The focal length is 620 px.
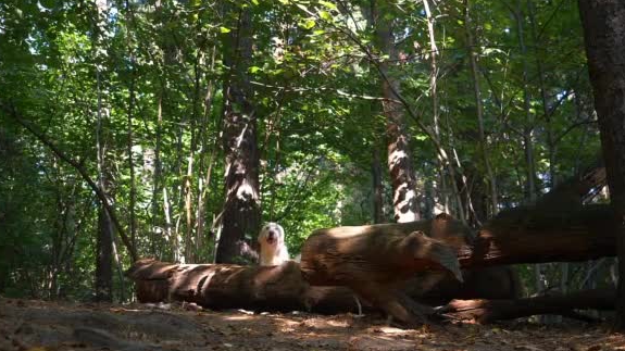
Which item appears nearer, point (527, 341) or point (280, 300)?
point (527, 341)

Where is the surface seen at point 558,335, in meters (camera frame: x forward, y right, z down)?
(5.62, 2.24, 1.46)

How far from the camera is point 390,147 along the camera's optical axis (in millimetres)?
11747

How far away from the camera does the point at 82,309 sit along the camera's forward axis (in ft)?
20.1

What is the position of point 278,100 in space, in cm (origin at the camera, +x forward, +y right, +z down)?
(1002, -54, -121)

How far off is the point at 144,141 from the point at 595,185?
847cm

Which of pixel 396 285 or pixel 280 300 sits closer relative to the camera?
pixel 396 285

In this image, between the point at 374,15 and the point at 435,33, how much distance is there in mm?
1013

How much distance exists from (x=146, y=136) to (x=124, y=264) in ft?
29.2

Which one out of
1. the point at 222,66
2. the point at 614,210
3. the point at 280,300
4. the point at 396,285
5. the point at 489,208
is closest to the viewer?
the point at 614,210

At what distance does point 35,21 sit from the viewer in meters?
9.33

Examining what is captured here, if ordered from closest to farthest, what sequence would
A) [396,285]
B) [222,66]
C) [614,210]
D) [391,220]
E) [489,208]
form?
1. [614,210]
2. [396,285]
3. [222,66]
4. [489,208]
5. [391,220]

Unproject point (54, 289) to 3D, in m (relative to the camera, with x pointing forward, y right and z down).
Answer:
(12.98, -5.38, 2.38)

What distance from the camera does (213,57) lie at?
31.2 feet

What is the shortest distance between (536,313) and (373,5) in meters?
5.39

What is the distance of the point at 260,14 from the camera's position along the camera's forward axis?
1054cm

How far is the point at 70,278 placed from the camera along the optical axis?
1558cm

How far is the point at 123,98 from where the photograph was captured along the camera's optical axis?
11387 millimetres

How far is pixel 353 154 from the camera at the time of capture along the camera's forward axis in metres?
13.4

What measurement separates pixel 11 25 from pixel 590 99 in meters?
9.39

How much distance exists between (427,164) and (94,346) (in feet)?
53.1

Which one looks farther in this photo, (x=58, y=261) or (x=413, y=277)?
(x=58, y=261)

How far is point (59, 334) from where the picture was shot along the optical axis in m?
3.43
